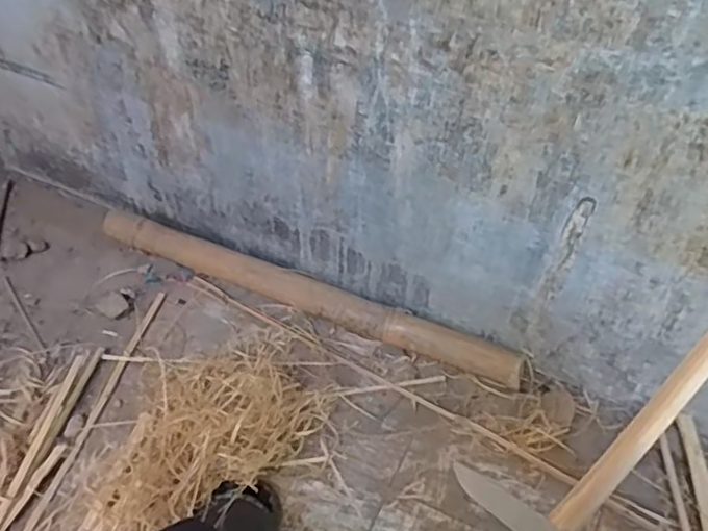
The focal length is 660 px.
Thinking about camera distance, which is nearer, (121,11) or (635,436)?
(635,436)

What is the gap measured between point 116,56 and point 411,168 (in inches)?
21.92

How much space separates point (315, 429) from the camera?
3.522 feet

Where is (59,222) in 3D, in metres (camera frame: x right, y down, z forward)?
(-0.649, -0.095, 1.450)

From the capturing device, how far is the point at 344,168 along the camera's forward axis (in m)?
1.049

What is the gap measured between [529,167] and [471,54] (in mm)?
176

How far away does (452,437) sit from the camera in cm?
108.8

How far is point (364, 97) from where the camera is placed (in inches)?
36.81

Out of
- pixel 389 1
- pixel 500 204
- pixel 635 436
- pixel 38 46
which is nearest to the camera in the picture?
pixel 635 436

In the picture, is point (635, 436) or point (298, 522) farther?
point (298, 522)

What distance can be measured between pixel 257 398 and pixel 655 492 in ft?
2.058

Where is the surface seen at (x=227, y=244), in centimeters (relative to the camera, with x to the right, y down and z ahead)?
(-25.8, -4.4, 134.1)

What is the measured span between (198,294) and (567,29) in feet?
2.788

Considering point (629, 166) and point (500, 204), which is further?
point (500, 204)

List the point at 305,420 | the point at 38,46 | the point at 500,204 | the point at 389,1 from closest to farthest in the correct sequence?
the point at 389,1, the point at 500,204, the point at 305,420, the point at 38,46

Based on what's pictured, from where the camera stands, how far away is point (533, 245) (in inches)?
38.63

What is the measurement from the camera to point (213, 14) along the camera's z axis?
962 mm

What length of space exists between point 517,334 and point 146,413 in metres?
0.628

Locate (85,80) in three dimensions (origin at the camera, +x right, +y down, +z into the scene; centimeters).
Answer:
(-49.9, -34.4, 122.3)

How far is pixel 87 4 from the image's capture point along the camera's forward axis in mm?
1068

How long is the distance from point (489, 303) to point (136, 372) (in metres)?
0.634

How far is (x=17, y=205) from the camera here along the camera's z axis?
151.1 centimetres

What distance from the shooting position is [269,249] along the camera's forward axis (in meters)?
1.310
